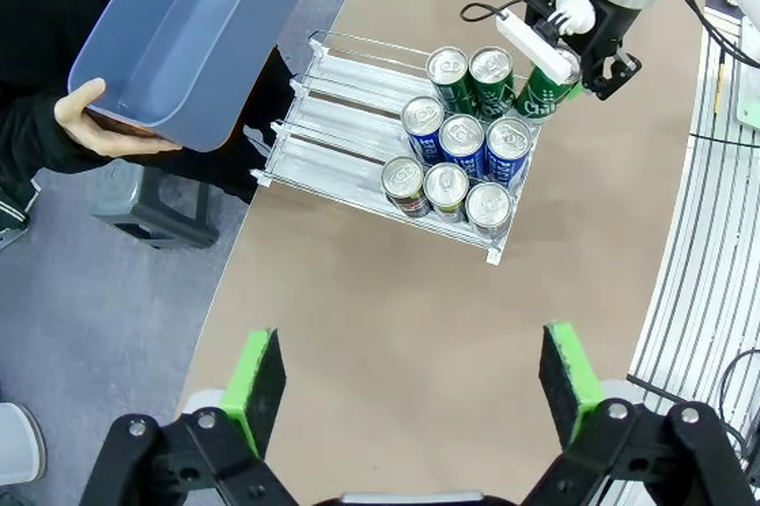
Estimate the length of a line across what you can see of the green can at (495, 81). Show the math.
Actual span: about 4.7 cm
Opposite edges: (475, 87), (513, 77)
Span in pixels = sqrt((513 - 475)^2 + (87 - 77)^2) = 39 px
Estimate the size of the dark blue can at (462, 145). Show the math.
Actual span: about 6.3 cm
Opposite edges: (461, 114), (463, 169)
Span in pixels = sqrt((463 - 461)^2 + (169 - 114)^2) = 55 px
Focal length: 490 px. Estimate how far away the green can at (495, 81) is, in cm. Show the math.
Depth = focal length * actual span / span in pixels = 490 * 4.7 / 39 = 59.1 cm
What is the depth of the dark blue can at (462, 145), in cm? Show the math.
Depth = focal length * actual span / span in pixels = 490 * 6.3 / 55 = 56.1 cm
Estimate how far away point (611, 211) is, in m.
0.639
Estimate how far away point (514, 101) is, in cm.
61.6
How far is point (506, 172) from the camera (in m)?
0.576
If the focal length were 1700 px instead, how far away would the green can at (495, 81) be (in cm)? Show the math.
Depth = focal length * actual span / span in pixels = 1700 * 4.7 / 39 = 204.9 cm
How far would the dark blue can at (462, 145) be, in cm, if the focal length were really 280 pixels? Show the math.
Depth = focal length * actual span / span in pixels = 280 * 6.3 / 55 = 32.1 cm
